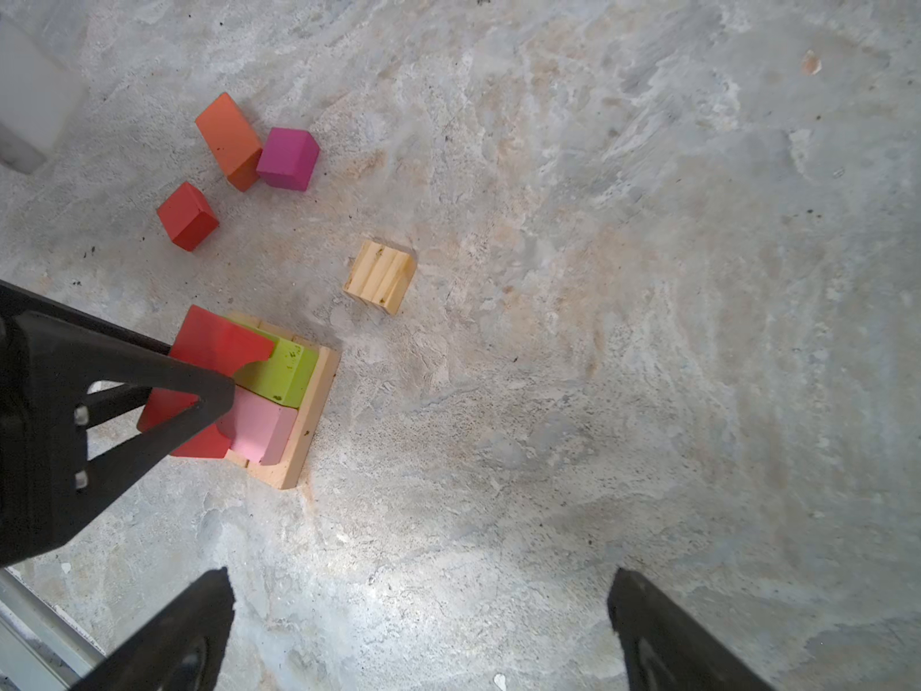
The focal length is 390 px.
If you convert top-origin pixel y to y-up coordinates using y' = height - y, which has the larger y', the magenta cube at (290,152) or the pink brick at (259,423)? the magenta cube
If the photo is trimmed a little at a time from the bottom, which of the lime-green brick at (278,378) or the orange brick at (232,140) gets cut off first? the lime-green brick
